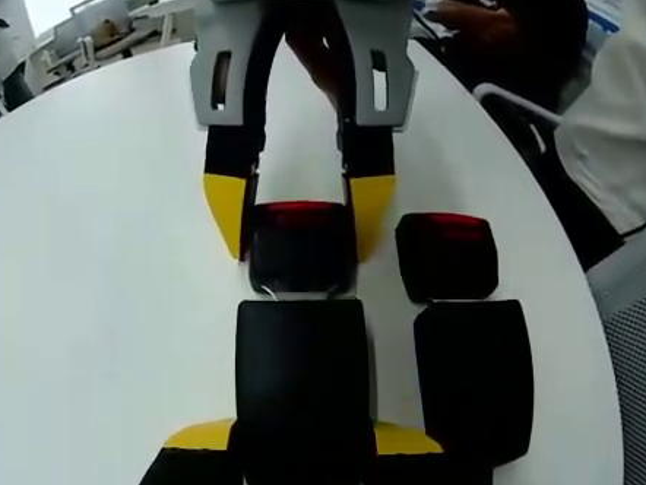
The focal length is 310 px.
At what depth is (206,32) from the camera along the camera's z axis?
0.111 meters

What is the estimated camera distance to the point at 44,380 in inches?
4.29

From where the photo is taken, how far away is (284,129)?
24.2 cm

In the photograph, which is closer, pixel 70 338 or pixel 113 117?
pixel 70 338

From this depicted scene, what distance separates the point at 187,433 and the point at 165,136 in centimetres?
24.0

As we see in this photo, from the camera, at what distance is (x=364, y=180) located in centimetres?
13.7

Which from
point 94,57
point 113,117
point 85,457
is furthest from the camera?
point 94,57

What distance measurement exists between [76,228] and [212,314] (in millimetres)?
136

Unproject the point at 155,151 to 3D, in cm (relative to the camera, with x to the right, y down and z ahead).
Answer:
(-13.6, -8.0, 22.4)

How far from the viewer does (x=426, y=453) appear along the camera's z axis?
7.2 centimetres

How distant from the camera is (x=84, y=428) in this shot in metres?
0.099

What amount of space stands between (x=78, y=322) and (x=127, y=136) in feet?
0.618

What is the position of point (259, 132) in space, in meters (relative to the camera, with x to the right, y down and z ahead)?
(-0.029, -0.052, 0.138)

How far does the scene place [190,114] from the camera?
25.9 centimetres

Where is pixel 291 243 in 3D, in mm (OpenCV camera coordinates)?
(-14, 0, 143)

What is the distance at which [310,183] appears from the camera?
203 mm

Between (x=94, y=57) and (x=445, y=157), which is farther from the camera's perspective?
(x=94, y=57)

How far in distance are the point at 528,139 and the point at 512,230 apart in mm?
690

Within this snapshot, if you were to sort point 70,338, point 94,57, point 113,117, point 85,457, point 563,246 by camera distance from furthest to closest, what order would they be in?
1. point 94,57
2. point 113,117
3. point 563,246
4. point 70,338
5. point 85,457

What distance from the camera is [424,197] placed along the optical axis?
0.666 ft

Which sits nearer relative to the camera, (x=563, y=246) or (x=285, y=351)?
(x=285, y=351)

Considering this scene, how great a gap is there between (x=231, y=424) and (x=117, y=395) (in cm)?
7.5

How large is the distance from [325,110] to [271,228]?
167 mm
